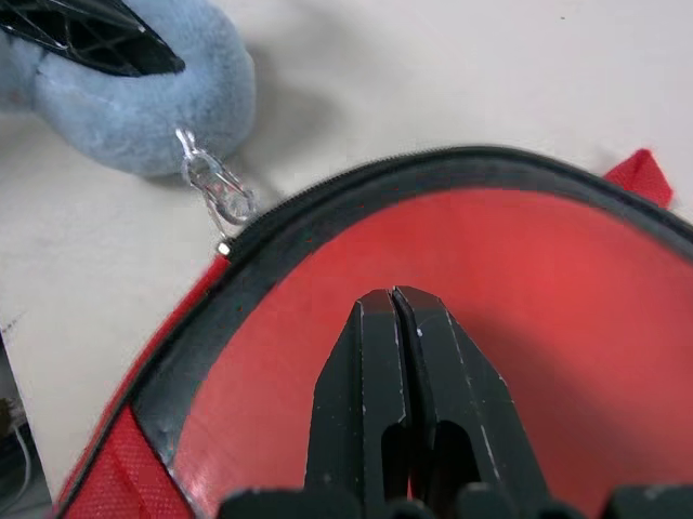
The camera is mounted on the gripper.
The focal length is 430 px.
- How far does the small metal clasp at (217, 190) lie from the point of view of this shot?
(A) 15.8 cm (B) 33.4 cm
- (A)
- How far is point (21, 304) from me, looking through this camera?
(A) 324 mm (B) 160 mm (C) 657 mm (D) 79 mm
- (B)
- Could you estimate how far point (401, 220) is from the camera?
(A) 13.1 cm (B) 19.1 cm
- (A)
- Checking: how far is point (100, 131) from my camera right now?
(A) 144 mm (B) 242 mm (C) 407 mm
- (A)
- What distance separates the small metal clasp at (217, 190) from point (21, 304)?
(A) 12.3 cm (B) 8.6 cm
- (B)
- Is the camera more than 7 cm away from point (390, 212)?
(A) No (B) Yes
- (B)
